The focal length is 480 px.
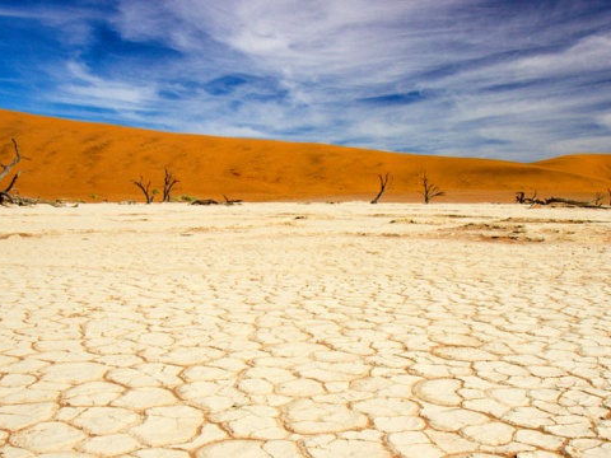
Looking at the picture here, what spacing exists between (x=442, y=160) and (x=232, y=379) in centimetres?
5475

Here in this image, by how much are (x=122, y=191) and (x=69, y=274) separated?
31755 millimetres

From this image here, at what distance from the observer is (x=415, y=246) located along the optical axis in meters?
8.51

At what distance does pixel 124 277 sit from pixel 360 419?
13.8 feet

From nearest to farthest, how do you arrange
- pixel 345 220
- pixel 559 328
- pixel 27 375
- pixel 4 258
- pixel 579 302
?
pixel 27 375 → pixel 559 328 → pixel 579 302 → pixel 4 258 → pixel 345 220

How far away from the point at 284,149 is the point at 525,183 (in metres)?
25.1

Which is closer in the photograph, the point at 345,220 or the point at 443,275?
the point at 443,275

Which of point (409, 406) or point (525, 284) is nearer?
point (409, 406)

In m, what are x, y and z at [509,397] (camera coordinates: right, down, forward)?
(0.96, 0.80, 2.19)

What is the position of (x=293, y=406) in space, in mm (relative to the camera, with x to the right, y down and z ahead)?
(-52, 803, 2184)

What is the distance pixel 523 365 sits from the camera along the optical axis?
2.59m

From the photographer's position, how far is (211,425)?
6.64 feet

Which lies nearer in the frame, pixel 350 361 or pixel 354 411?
pixel 354 411

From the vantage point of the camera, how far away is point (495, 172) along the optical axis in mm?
46932

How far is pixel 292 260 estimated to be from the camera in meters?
7.00

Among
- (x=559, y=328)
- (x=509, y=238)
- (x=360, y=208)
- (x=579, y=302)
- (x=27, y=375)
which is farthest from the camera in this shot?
(x=360, y=208)

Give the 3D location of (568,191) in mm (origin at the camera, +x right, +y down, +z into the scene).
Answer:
(21585, -3087, 37755)

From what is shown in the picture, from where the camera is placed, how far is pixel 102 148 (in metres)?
47.2

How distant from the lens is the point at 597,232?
9974 mm

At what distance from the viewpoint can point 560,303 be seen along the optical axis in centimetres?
403

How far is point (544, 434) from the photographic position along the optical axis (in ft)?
6.02

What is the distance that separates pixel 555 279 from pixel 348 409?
13.1 ft

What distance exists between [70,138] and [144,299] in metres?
50.3
